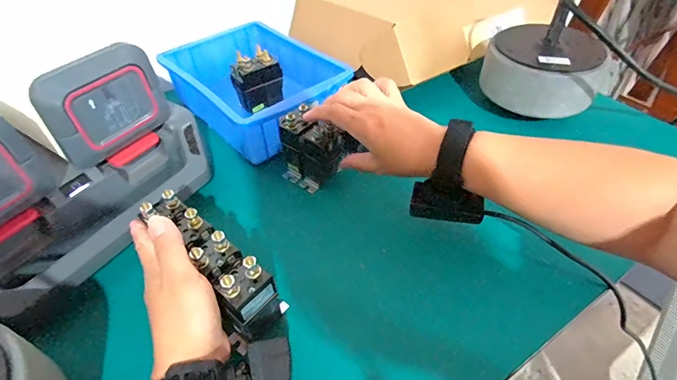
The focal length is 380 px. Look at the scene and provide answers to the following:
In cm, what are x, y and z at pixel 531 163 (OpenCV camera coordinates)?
(16.0, -2.2, 31.6)

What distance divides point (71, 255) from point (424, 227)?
33.5 cm

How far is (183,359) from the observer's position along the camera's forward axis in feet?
0.783

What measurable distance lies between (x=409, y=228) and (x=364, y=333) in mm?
115

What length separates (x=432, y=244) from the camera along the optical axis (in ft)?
1.256

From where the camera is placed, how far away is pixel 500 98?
1.676 ft

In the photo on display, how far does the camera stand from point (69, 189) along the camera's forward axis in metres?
0.363

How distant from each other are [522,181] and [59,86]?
40.3cm

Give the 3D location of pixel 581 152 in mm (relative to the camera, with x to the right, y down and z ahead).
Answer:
(198, -30, 310)

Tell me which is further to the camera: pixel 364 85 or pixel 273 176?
pixel 273 176

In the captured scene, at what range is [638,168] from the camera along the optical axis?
289mm

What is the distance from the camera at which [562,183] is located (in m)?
0.302

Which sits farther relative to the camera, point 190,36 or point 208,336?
point 190,36

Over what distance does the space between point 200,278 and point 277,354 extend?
0.248ft

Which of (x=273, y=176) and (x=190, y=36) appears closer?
(x=273, y=176)

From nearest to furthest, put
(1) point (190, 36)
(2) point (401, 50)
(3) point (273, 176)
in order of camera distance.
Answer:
1. (3) point (273, 176)
2. (2) point (401, 50)
3. (1) point (190, 36)

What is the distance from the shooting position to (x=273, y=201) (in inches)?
17.20

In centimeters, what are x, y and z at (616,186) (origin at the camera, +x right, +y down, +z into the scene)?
(21.0, -0.3, 28.7)

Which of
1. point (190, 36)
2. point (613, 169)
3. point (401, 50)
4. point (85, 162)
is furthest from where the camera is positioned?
point (190, 36)

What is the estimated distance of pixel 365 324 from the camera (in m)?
0.339

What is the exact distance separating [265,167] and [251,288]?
219 mm

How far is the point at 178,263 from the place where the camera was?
26.1 centimetres

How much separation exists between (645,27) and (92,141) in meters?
1.824
